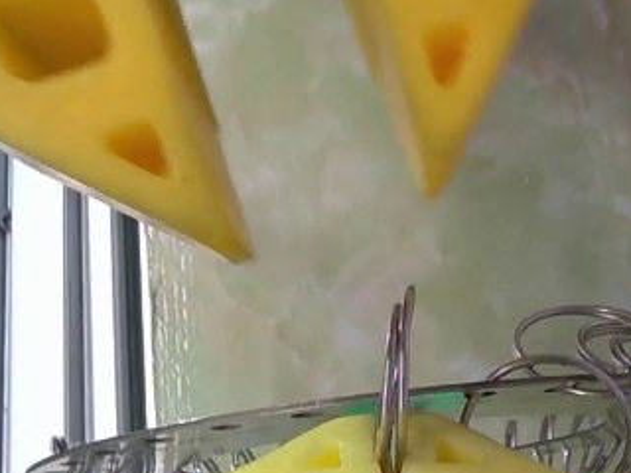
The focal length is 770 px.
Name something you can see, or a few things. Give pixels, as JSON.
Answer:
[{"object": "keyring", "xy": [194, 432]}]

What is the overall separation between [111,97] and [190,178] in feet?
0.04

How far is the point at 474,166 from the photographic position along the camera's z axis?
28.9 cm

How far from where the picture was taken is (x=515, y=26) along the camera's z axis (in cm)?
7.7

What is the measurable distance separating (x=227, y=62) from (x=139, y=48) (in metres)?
0.24

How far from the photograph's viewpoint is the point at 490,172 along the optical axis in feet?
0.94

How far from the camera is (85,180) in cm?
7.9

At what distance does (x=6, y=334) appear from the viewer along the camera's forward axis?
29.5cm

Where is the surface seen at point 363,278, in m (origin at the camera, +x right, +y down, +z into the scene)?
(0.018, 0.015, 0.283)

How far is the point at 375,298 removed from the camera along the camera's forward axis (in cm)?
28.1

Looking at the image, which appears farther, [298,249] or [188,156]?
[298,249]

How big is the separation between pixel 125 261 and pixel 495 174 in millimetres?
144

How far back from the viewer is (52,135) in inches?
3.06

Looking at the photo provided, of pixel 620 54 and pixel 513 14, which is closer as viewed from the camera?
pixel 513 14

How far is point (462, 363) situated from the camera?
272 mm

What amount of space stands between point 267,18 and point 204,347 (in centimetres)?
13.4

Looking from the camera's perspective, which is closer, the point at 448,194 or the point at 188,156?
the point at 188,156

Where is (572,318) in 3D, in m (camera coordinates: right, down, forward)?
(0.092, 0.029, 0.272)
